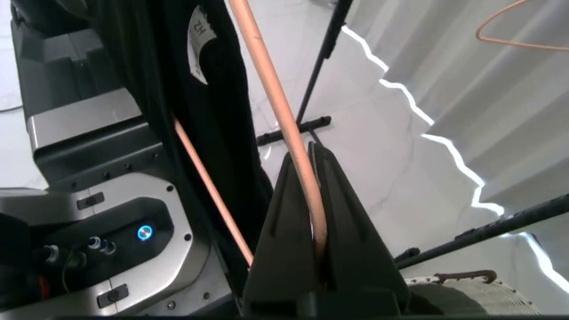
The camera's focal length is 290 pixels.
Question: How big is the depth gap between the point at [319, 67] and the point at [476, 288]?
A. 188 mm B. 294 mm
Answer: B

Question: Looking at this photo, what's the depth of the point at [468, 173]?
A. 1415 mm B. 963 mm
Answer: A

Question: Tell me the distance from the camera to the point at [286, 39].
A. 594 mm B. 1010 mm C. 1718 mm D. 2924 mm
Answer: C

